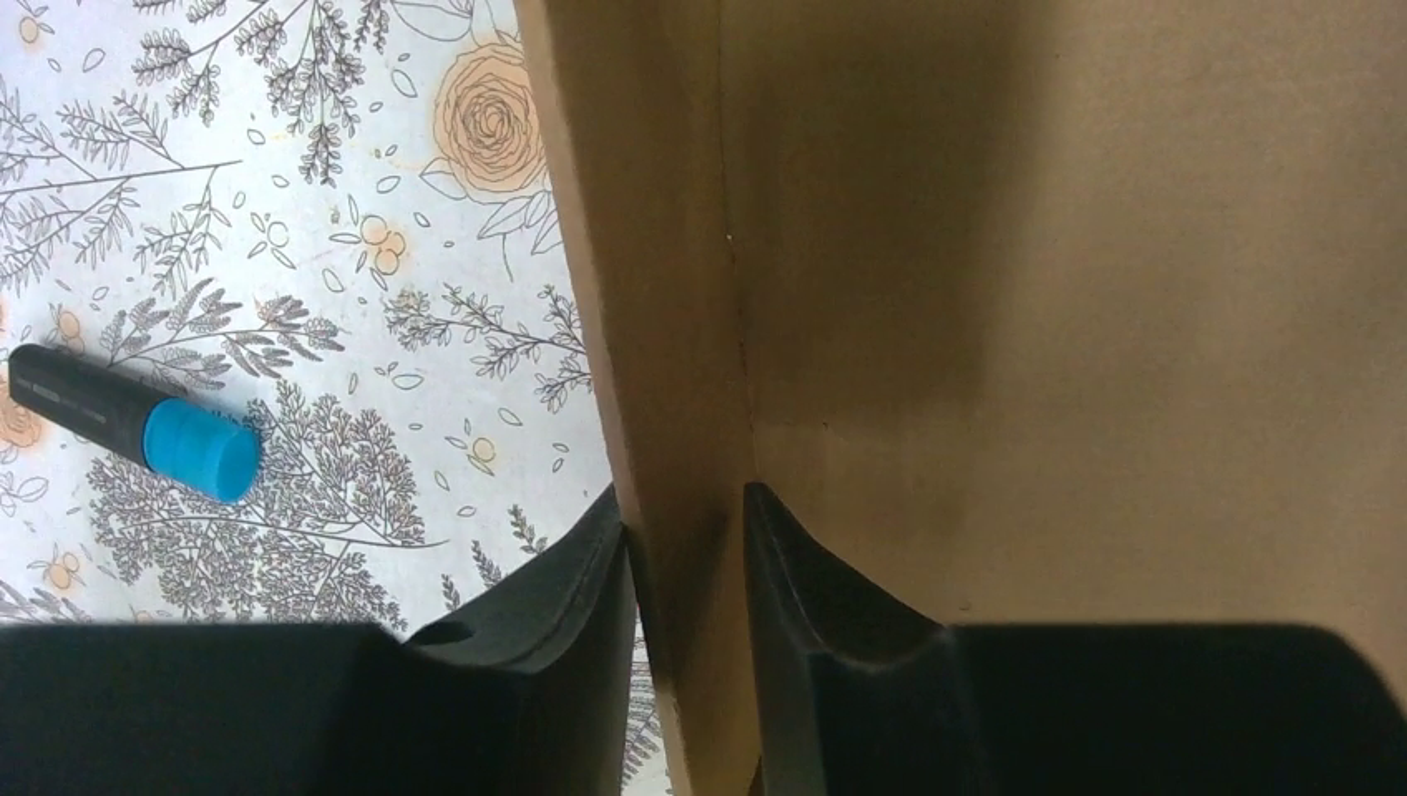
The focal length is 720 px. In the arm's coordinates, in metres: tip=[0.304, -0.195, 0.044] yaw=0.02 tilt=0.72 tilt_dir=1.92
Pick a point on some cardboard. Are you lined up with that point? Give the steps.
Cardboard: pixel (989, 239)
Going straight down, the gripper lands at: (696, 495)
Gap right in the picture ≈ 0.056 m
Gap up in the picture ≈ 0.052 m
Picture right, in the arm's axes = (cos(yaw), sin(yaw)) = (cos(0.02), sin(0.02)) = (1.000, 0.020)
Picture up, in the arm's axes = (-sin(yaw), cos(yaw)) = (-0.020, 1.000)
Move = gap right × picture right + gap up × picture up = 0.056 × (1.000, 0.020) + 0.052 × (-0.020, 1.000) = (0.055, 0.053) m
Target = tip + move = (0.304, -0.195) + (0.055, 0.053) = (0.359, -0.142) m
Length of the move = √(0.055² + 0.053²) = 0.076 m
Lined up (within 0.02 m)? 0.076 ≥ 0.02, so no
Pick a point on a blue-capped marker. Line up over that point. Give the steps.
Blue-capped marker: pixel (120, 413)
Going straight down, the gripper lands at: (696, 495)
Gap right in the picture ≈ -0.208 m
Gap up in the picture ≈ -0.002 m
Picture right, in the arm's axes = (cos(yaw), sin(yaw)) = (cos(0.02), sin(0.02)) = (1.000, 0.020)
Picture up, in the arm's axes = (-sin(yaw), cos(yaw)) = (-0.020, 1.000)
Move = gap right × picture right + gap up × picture up = -0.208 × (1.000, 0.020) + (-0.002) × (-0.020, 1.000) = (-0.208, -0.006) m
Target = tip + move = (0.304, -0.195) + (-0.208, -0.006) = (0.096, -0.201) m
Length of the move = √((-0.208)² + (-0.006)²) = 0.208 m
Lined up before moving (within 0.02 m)? 0.208 ≥ 0.02, so no
